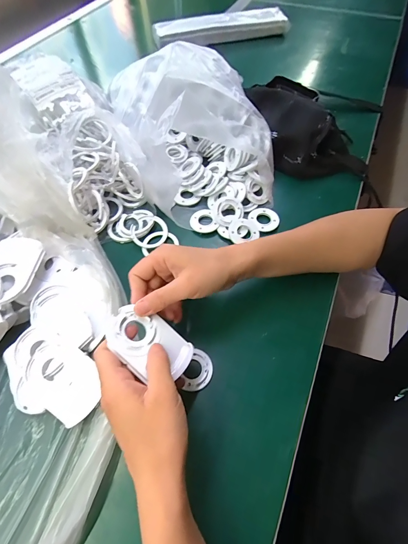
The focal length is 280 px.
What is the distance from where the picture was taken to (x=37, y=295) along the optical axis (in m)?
0.336

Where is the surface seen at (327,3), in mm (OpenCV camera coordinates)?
(456, -993, 1051)

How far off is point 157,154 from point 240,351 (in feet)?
0.903

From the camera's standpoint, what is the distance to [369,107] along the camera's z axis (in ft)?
2.096

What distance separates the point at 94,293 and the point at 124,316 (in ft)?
0.233

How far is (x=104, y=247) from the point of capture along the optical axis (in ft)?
1.365

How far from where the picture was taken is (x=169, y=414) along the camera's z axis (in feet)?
0.714

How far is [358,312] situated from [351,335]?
0.101 meters

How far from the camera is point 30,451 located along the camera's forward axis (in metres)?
0.279

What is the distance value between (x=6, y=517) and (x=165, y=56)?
639 millimetres

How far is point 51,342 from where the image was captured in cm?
30.4

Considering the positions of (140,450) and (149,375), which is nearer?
(140,450)

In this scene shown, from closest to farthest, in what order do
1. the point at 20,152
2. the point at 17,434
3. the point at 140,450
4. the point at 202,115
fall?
the point at 140,450
the point at 17,434
the point at 20,152
the point at 202,115

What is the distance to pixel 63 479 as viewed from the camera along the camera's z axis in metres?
0.261

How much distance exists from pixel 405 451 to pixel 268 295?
7.63 inches

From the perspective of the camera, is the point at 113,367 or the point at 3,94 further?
the point at 3,94

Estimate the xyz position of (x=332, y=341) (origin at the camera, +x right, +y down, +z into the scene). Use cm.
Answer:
(50.1, 27.0, 111.2)

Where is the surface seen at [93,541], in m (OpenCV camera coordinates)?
(-0.093, 0.227, 0.240)

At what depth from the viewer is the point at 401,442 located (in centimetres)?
22.0

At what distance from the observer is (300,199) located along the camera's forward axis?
47.0 cm

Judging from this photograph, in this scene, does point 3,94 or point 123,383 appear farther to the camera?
point 3,94

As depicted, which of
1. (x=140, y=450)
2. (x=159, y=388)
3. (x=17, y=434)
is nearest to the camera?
(x=140, y=450)

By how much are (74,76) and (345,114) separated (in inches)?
21.51
